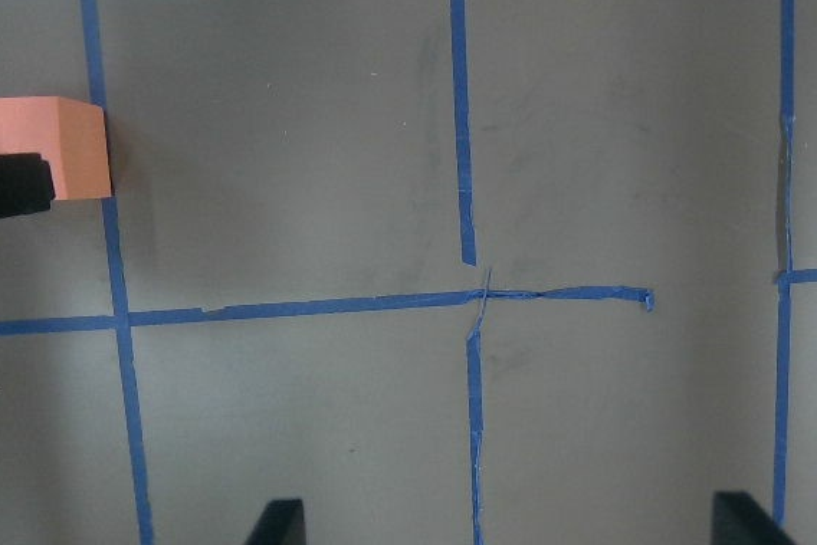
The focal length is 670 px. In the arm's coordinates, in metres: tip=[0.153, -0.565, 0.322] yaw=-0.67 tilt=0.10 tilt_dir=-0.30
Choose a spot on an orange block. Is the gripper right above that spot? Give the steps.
Orange block: at (59, 128)
Spot straight below the gripper: (433, 321)
Offset right in the image ≈ -0.220 m
Offset up in the image ≈ 0.132 m
Image right, in the arm's axes = (cos(yaw), sin(yaw)) = (cos(-0.67), sin(-0.67)) = (0.784, -0.621)
Image up, in the arm's axes = (-sin(yaw), cos(yaw)) = (0.621, 0.784)
Move = offset right * image right + offset up * image up = -0.220 * (0.784, -0.621) + 0.132 * (0.621, 0.784) = (-0.091, 0.240) m
Goal = tip + move = (0.153, -0.565) + (-0.091, 0.240) = (0.062, -0.325) m
Length of the move = sqrt((-0.091)^2 + 0.240^2) = 0.257 m
Lined up (within 0.02 m)? 0.257 >= 0.02, so no
